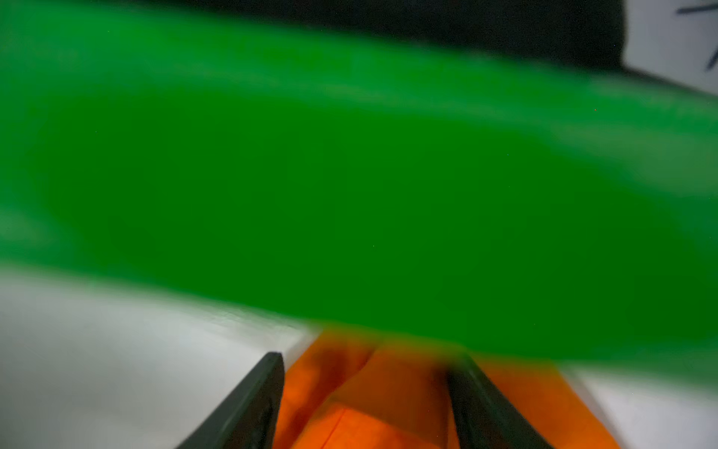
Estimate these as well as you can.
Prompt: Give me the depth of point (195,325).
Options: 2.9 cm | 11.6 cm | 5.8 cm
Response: 11.6 cm

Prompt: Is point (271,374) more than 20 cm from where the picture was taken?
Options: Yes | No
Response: No

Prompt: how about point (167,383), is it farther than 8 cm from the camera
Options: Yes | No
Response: Yes

